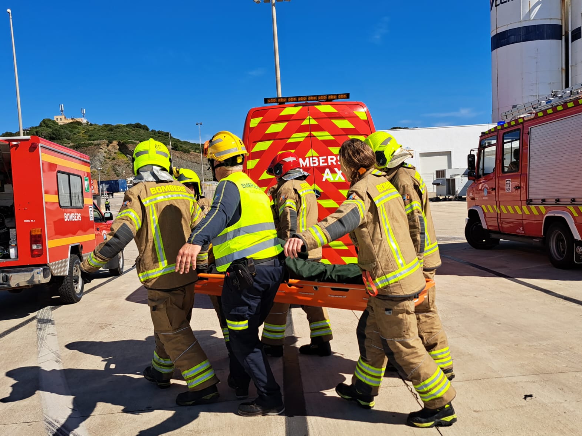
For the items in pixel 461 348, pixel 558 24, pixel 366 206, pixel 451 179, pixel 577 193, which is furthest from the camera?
pixel 451 179

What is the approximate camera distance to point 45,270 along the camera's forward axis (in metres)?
6.75

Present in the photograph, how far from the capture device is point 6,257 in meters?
7.53

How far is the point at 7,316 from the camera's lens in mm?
7288

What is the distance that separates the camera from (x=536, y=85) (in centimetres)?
2913

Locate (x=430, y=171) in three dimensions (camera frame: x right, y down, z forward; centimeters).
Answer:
(1297, -431, 4534)

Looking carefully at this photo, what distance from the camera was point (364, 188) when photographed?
3.13 meters

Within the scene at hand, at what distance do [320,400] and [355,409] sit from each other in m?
0.31

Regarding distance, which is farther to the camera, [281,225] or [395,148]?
[281,225]

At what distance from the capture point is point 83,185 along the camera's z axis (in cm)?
861

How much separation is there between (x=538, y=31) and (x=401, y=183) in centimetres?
2980

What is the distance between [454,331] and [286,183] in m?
2.47

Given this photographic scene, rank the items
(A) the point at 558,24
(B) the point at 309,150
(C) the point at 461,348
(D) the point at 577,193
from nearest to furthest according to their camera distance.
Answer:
(C) the point at 461,348 < (B) the point at 309,150 < (D) the point at 577,193 < (A) the point at 558,24

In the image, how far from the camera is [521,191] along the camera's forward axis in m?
9.69

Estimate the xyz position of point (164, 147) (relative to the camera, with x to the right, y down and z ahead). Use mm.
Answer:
(-1068, -589, 4131)

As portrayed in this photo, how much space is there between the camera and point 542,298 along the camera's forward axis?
6.61 m

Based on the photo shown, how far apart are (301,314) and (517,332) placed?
8.85ft

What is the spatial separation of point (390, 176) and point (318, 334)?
67.2 inches

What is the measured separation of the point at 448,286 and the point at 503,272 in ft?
5.67

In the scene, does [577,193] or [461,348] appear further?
[577,193]

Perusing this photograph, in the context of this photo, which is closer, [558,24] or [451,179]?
[558,24]

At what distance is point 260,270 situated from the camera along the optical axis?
11.1 ft

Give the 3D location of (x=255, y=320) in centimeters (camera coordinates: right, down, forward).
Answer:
(-25, 73, 341)
